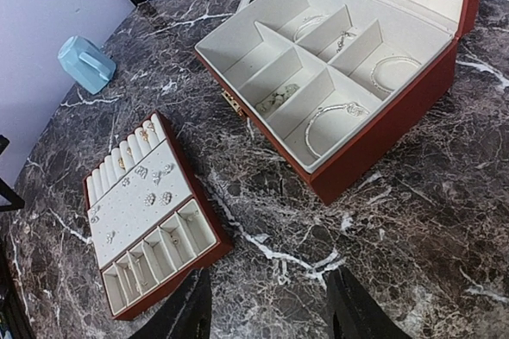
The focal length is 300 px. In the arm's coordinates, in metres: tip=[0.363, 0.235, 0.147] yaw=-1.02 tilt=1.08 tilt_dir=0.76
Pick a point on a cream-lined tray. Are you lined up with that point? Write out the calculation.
Cream-lined tray: at (156, 230)
Spot straight below the gripper: (336, 294)
Offset right in the image ≈ -0.168 m
Offset up in the image ≈ 0.061 m
Image right, in the arm's axes = (cos(yaw), sin(yaw)) = (cos(-1.02), sin(-1.02)) = (0.523, -0.852)
Image up, in the arm's axes = (-sin(yaw), cos(yaw)) = (0.852, 0.523)
Move = offset right · image right + offset up · image up = -0.168 · (0.523, -0.852) + 0.061 · (0.852, 0.523) = (-0.036, 0.175) m
Target = tip + move = (0.363, 0.235) + (-0.036, 0.175) = (0.327, 0.410) m
Distance to move = √((-0.036)² + 0.175²) = 0.179 m
Lined up (within 0.02 m)? 0.179 ≥ 0.02, so no
